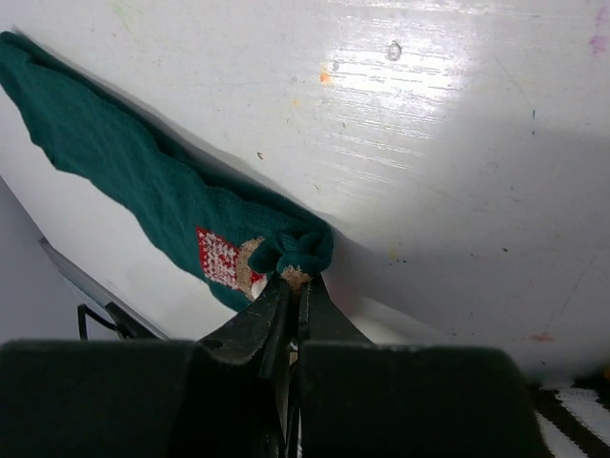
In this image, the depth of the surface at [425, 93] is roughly 3.3 inches.
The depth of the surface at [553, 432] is 4.4 inches.
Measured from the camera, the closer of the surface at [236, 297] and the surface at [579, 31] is the surface at [579, 31].
